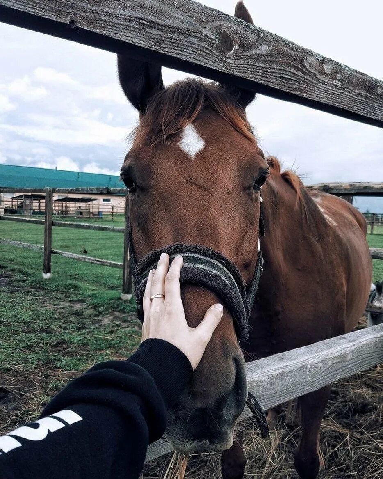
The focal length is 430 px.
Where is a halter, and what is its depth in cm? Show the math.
Pixel: (214, 281)
Opposite edges: (130, 227), (268, 432)
Size in pixels = sqrt((268 - 130)^2 + (432 - 227)^2) = 247 px
True size ≈ 40.0 cm
Depth = focal length * true size / size in pixels = 430 * 40.0 / 247 = 69.6 cm
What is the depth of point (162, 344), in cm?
55.3
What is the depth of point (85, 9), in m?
0.630
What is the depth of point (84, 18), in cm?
62.9
